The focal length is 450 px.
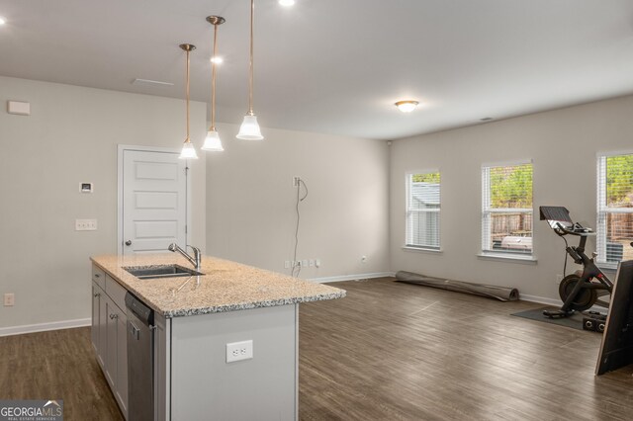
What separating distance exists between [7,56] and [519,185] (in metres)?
6.33

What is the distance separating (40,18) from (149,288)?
2.25m

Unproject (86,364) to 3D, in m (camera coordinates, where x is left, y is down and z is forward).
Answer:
(1.91, 1.28, 3.72)

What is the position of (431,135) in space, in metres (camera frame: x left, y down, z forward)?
(-2.01, -1.31, 7.85)

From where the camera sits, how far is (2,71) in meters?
4.45

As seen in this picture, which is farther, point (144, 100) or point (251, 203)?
point (251, 203)

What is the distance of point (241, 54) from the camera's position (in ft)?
13.0

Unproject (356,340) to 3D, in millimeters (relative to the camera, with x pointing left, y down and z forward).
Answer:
(-394, 1278, 4414)

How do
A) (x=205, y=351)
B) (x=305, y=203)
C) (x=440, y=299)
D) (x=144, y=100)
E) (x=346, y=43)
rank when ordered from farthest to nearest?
(x=305, y=203), (x=440, y=299), (x=144, y=100), (x=346, y=43), (x=205, y=351)

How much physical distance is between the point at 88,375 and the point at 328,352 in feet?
6.42

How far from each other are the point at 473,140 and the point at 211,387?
20.4ft

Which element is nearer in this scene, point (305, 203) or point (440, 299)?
point (440, 299)

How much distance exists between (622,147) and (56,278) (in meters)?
6.62

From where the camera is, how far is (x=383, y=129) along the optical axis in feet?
24.7

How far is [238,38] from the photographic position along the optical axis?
11.8 feet

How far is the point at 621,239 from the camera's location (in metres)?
5.44

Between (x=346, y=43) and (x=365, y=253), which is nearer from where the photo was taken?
(x=346, y=43)

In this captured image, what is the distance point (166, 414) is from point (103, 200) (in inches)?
149

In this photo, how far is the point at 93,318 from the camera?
3660mm

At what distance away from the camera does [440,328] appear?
4.86m

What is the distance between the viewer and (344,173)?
8156 mm

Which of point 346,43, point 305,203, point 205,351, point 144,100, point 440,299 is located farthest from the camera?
point 305,203

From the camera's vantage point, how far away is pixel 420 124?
7008 millimetres
